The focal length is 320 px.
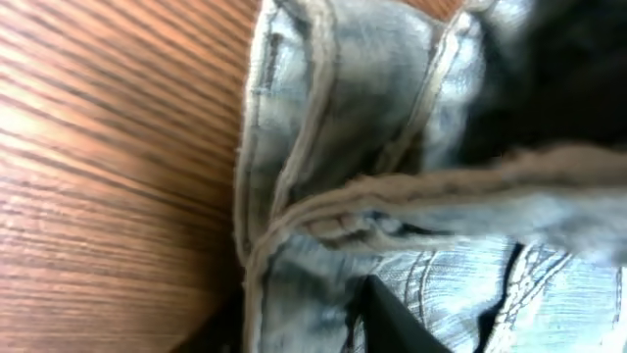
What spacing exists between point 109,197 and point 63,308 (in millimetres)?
29

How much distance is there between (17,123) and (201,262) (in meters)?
0.049

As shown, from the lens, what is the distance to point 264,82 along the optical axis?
0.248 feet

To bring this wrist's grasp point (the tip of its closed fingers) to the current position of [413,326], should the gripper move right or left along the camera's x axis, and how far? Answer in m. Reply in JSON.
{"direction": "right", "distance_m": 0.021}

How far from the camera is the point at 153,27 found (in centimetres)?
6.2

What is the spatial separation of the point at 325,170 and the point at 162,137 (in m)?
0.041

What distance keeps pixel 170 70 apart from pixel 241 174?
0.028m

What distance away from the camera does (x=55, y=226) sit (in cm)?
6.6

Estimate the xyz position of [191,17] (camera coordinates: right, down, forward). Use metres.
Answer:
(-0.025, -0.033, 0.065)

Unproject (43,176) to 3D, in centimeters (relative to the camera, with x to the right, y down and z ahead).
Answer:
(-5.4, 0.0, 6.2)

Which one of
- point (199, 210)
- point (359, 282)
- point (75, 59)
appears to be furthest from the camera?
point (359, 282)

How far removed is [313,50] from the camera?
0.076 m

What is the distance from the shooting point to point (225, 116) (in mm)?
75

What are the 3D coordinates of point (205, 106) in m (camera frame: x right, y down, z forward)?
(-0.025, -0.016, 0.072)

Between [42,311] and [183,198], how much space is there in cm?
3.9

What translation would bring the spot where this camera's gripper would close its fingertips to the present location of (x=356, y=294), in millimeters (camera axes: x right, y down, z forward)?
(15, 4, 8)

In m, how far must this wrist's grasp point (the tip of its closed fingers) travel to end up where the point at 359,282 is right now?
0.017

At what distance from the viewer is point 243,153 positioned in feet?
0.259

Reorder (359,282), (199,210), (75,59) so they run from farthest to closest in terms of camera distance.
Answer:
(359,282) > (199,210) > (75,59)

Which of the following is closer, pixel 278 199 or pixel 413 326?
pixel 413 326

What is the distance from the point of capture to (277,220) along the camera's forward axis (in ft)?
0.278

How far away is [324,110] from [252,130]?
0.019m

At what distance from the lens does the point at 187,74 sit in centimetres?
6.8

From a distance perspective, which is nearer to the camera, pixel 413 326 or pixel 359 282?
pixel 413 326

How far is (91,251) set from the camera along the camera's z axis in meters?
0.071
